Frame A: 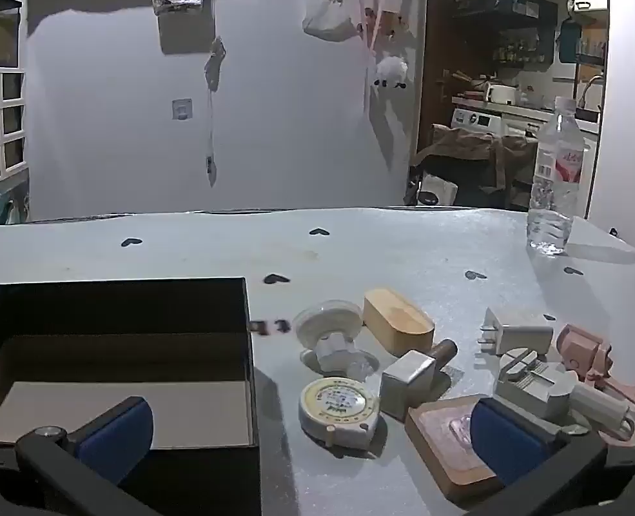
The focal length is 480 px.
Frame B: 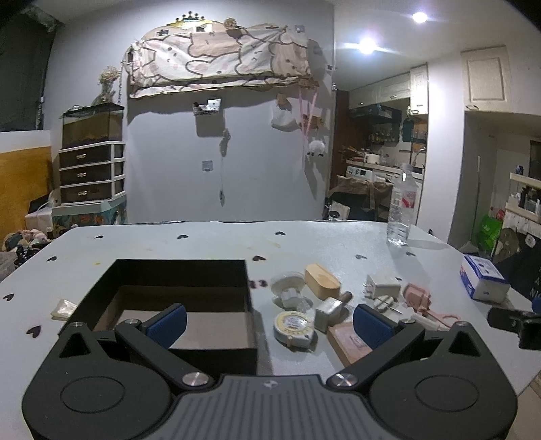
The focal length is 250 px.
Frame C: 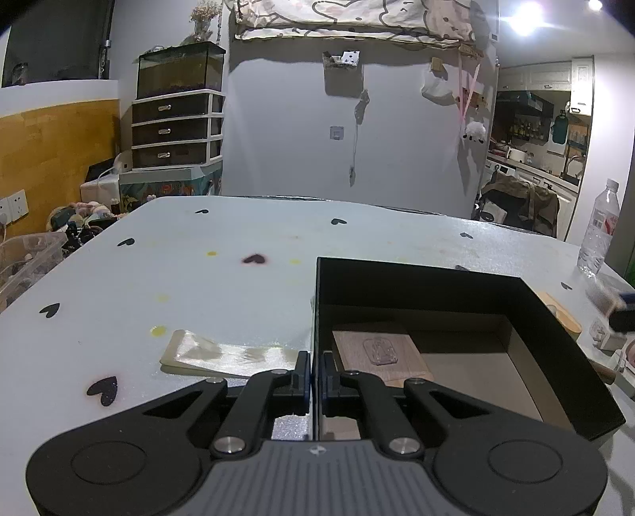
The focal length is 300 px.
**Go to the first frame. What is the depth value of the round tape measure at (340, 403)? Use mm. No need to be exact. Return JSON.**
{"result_mm": 296}

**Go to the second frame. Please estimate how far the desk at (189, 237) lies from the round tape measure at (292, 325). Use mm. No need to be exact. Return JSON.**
{"result_mm": 412}

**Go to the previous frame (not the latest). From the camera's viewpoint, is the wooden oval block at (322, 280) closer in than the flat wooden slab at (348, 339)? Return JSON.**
{"result": false}

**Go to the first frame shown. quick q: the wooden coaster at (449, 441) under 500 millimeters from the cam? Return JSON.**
{"result": true}

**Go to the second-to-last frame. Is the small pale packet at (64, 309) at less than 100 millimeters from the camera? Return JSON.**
{"result": false}

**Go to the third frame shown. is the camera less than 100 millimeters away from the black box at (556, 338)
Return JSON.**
{"result": false}

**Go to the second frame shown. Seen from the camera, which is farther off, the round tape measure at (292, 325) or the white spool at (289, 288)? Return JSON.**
{"result": "white spool"}

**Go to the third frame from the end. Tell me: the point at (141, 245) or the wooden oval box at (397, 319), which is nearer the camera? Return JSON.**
{"result": "wooden oval box at (397, 319)"}

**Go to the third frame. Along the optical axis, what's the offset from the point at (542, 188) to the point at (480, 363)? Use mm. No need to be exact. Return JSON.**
{"result_mm": -777}

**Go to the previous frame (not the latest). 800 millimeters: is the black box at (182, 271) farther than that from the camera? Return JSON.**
{"result": false}

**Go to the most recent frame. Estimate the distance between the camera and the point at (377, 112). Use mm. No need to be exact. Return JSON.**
{"result_mm": 1014}

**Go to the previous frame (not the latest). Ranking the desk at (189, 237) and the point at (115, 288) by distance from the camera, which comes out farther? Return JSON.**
{"result": "desk at (189, 237)"}

